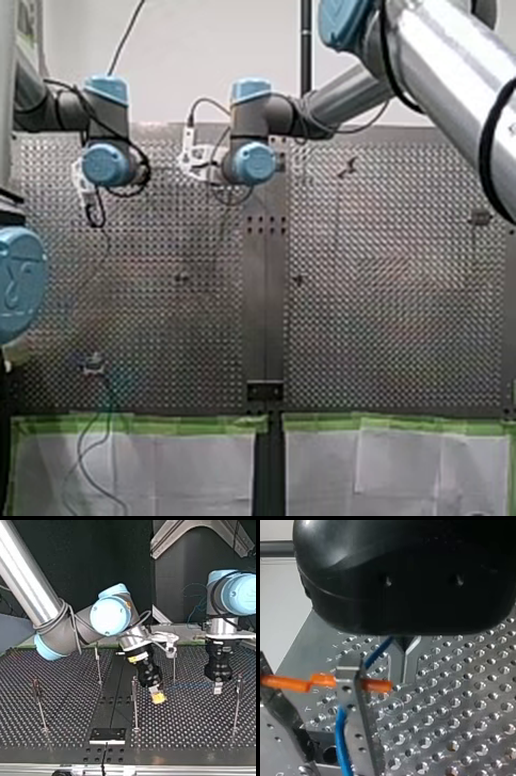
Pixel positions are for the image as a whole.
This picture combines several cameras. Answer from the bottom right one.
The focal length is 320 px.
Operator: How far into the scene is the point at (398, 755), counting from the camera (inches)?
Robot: 9.4 inches
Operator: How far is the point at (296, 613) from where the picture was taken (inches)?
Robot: 62.2 inches
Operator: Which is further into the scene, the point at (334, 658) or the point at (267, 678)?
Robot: the point at (334, 658)
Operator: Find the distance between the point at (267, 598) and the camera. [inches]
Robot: 67.0 inches
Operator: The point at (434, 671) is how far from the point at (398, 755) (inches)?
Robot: 3.5 inches
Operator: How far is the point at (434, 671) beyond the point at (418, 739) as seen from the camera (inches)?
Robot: 1.9 inches
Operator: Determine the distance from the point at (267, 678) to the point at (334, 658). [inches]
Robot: 9.5 inches
